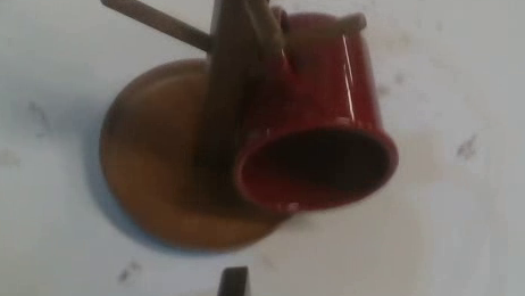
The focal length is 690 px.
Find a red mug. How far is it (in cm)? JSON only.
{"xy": [315, 150], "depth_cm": 45.7}
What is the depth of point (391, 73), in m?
0.562
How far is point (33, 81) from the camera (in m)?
0.491
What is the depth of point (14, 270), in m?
0.429
